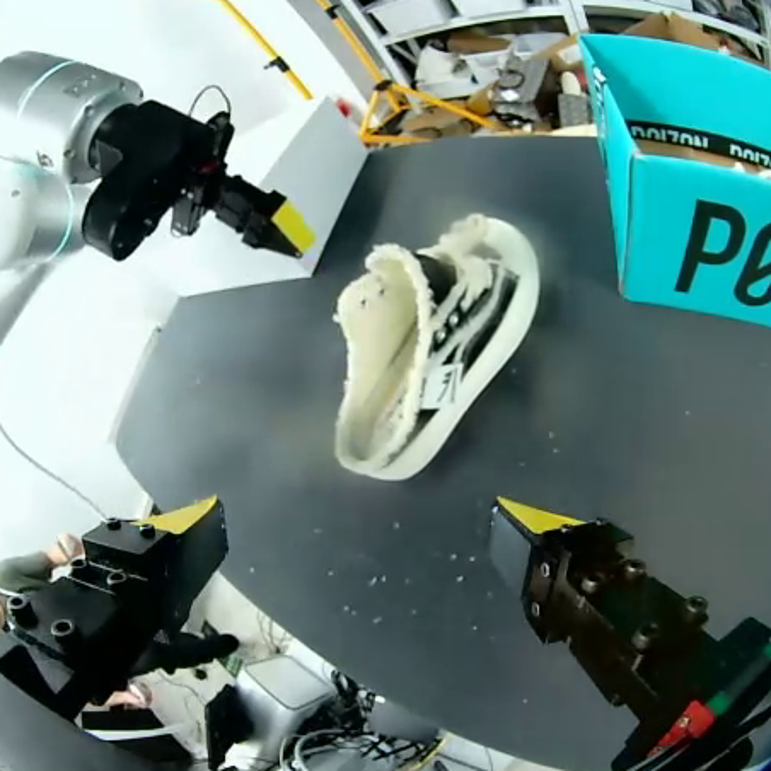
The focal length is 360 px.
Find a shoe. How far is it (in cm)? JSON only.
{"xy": [435, 316], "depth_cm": 23.8}
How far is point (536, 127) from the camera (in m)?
1.215
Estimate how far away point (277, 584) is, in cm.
31.9
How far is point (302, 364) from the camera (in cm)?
41.9
